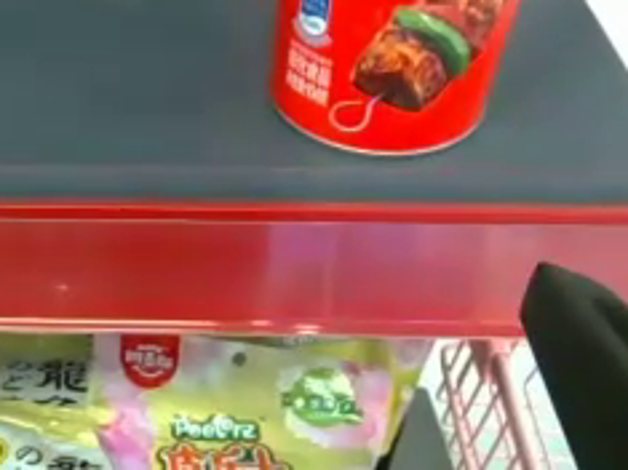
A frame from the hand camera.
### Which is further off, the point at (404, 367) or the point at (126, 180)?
the point at (404, 367)

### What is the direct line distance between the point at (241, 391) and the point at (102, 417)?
85 mm

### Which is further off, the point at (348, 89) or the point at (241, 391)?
the point at (241, 391)

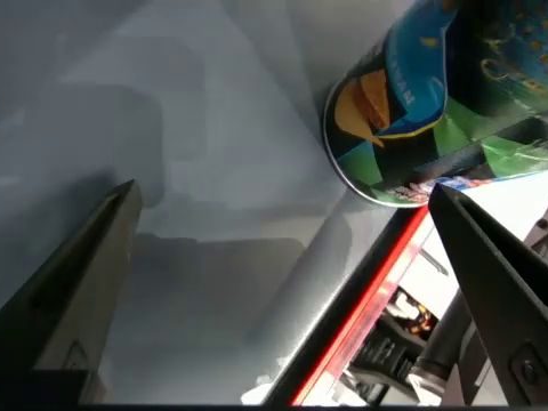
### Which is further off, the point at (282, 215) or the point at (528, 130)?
the point at (282, 215)

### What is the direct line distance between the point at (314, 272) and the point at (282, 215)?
28 mm

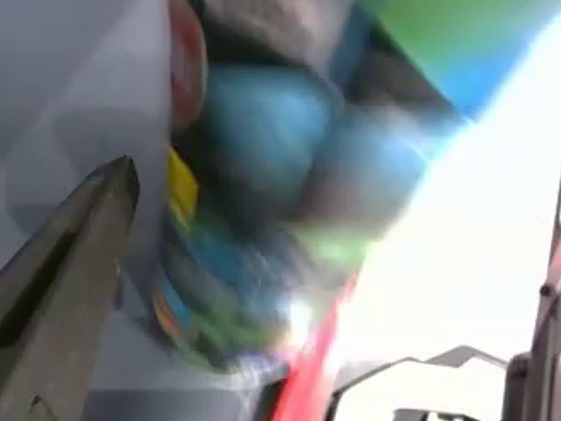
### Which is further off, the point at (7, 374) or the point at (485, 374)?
the point at (485, 374)

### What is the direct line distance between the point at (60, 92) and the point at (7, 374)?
211 mm

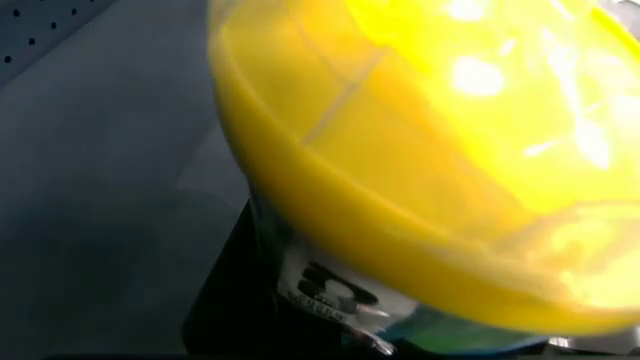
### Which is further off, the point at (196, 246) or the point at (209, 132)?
the point at (209, 132)

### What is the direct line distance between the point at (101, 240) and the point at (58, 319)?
48 mm

